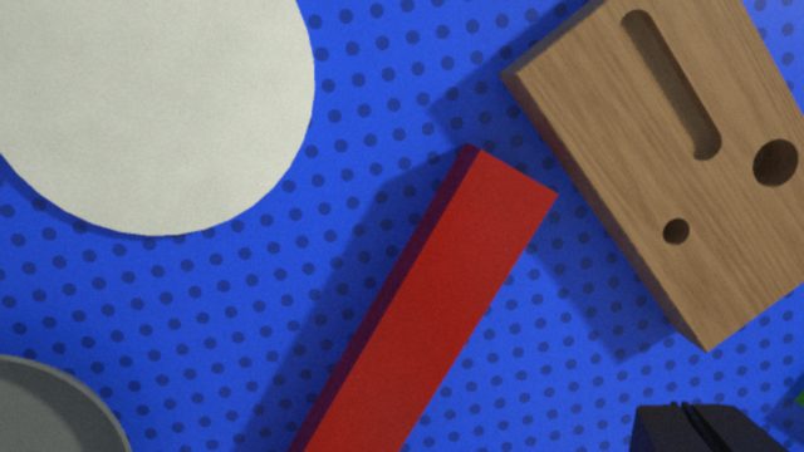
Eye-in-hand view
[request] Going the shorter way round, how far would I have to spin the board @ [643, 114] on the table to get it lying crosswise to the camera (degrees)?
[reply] Approximately 52 deg.
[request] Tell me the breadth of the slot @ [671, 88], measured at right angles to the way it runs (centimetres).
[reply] Approximately 1 centimetre.
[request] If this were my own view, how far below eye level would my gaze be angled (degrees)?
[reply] Approximately 74 deg.
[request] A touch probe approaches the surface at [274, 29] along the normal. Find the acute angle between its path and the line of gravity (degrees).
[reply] Approximately 0 deg.
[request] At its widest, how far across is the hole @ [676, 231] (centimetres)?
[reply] Approximately 1 centimetre.
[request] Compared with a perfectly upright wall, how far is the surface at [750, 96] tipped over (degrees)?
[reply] Approximately 90 deg.
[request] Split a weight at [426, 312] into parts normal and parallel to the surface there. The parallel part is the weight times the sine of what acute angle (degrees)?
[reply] Approximately 0 deg.
